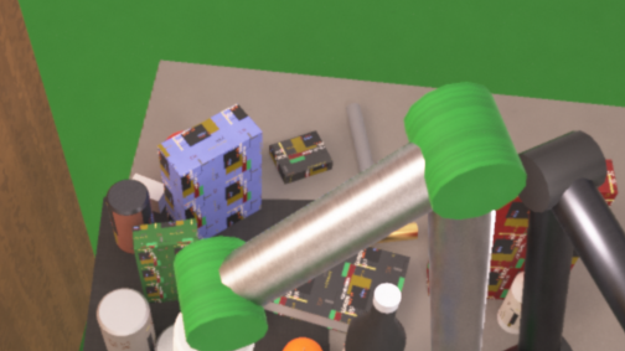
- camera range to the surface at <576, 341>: 1.37 meters
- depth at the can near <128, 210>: 1.31 meters
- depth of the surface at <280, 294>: 0.68 meters
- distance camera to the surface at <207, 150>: 1.28 meters
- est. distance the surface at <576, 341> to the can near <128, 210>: 0.70 meters
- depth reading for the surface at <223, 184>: 1.34 meters
